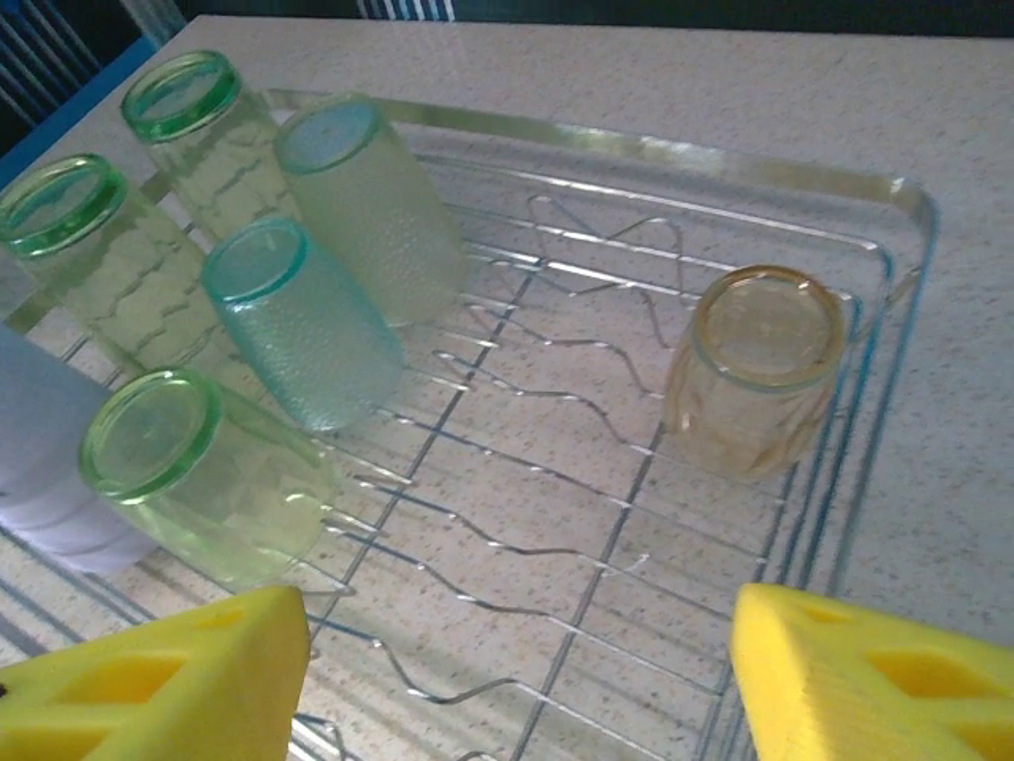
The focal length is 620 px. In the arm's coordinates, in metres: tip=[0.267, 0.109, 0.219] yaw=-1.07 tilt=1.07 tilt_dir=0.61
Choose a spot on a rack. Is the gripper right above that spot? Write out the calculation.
Rack: pixel (903, 206)
Spot straight below the gripper: (614, 741)
Gap right in the picture: about 0.142 m
Gap up in the picture: about 0.178 m
Picture right, in the arm's axes = (cos(yaw), sin(yaw)) = (cos(-1.07), sin(-1.07)) = (0.480, -0.877)
Picture up, in the arm's axes = (-sin(yaw), cos(yaw)) = (0.877, 0.480)
Move = gap right * picture right + gap up * picture up = 0.142 * (0.480, -0.877) + 0.178 * (0.877, 0.480) = (0.224, -0.039) m
Goal = tip + move = (0.267, 0.109) + (0.224, -0.039) = (0.491, 0.070) m
Length of the move = sqrt(0.224^2 + (-0.039)^2) = 0.227 m
Lined up (within 0.02 m)? 0.227 >= 0.02, so no
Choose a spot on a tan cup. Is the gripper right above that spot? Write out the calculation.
Tan cup: pixel (758, 373)
Spot straight below the gripper: (614, 741)
Gap right in the picture: about 0.071 m
Gap up in the picture: about 0.111 m
Picture right, in the arm's axes = (cos(yaw), sin(yaw)) = (cos(-1.07), sin(-1.07)) = (0.480, -0.877)
Picture up, in the arm's axes = (-sin(yaw), cos(yaw)) = (0.877, 0.480)
Move = gap right * picture right + gap up * picture up = 0.071 * (0.480, -0.877) + 0.111 * (0.877, 0.480) = (0.131, -0.009) m
Goal = tip + move = (0.267, 0.109) + (0.131, -0.009) = (0.398, 0.100) m
Length of the move = sqrt(0.131^2 + (-0.009)^2) = 0.131 m
Lined up (within 0.02 m)? 0.131 >= 0.02, so no
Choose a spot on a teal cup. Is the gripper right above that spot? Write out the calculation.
Teal cup: pixel (301, 317)
Spot straight below the gripper: (614, 741)
Gap right in the picture: about -0.121 m
Gap up in the picture: about 0.165 m
Picture right, in the arm's axes = (cos(yaw), sin(yaw)) = (cos(-1.07), sin(-1.07)) = (0.480, -0.877)
Picture up, in the arm's axes = (-sin(yaw), cos(yaw)) = (0.877, 0.480)
Move = gap right * picture right + gap up * picture up = -0.121 * (0.480, -0.877) + 0.165 * (0.877, 0.480) = (0.087, 0.185) m
Goal = tip + move = (0.267, 0.109) + (0.087, 0.185) = (0.354, 0.294) m
Length of the move = sqrt(0.087^2 + 0.185^2) = 0.204 m
Lined up (within 0.02 m)? 0.204 >= 0.02, so no
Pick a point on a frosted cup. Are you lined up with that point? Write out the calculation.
Frosted cup: pixel (368, 191)
Spot straight below the gripper: (614, 741)
Gap right in the picture: about -0.090 m
Gap up in the picture: about 0.228 m
Picture right, in the arm's axes = (cos(yaw), sin(yaw)) = (cos(-1.07), sin(-1.07)) = (0.480, -0.877)
Picture up, in the arm's axes = (-sin(yaw), cos(yaw)) = (0.877, 0.480)
Move = gap right * picture right + gap up * picture up = -0.090 * (0.480, -0.877) + 0.228 * (0.877, 0.480) = (0.157, 0.188) m
Goal = tip + move = (0.267, 0.109) + (0.157, 0.188) = (0.424, 0.297) m
Length of the move = sqrt(0.157^2 + 0.188^2) = 0.245 m
Lined up (within 0.02 m)? 0.245 >= 0.02, so no
